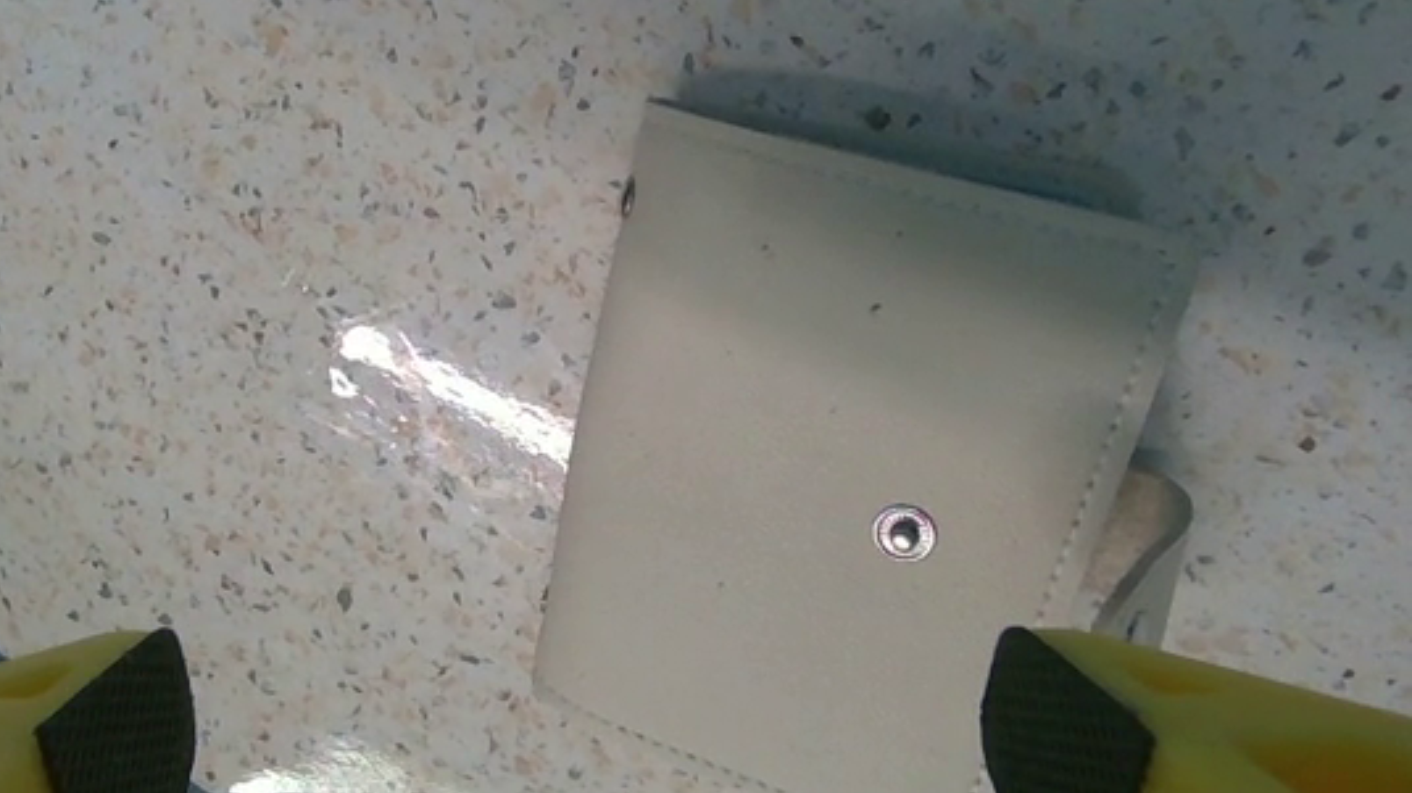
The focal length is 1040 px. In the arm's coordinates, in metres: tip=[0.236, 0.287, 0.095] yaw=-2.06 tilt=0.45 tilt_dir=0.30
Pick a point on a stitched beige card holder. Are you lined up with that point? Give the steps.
Stitched beige card holder: pixel (846, 338)
Spot straight below the gripper: (733, 458)
Offset right in the picture ≈ 0.016 m
Offset up in the picture ≈ 0.020 m
Picture right, in the arm's axes = (cos(yaw), sin(yaw)) = (cos(-2.06), sin(-2.06)) = (-0.470, -0.883)
Picture up, in the arm's axes = (-sin(yaw), cos(yaw)) = (0.883, -0.470)
Move = offset right × picture right + offset up × picture up = 0.016 × (-0.470, -0.883) + 0.020 × (0.883, -0.470) = (0.010, -0.024) m
Goal = tip + move = (0.236, 0.287) + (0.010, -0.024) = (0.246, 0.263) m
Length of the move = √(0.010² + (-0.024)²) = 0.026 m
Lined up (within 0.02 m)? 0.026 ≥ 0.02, so no
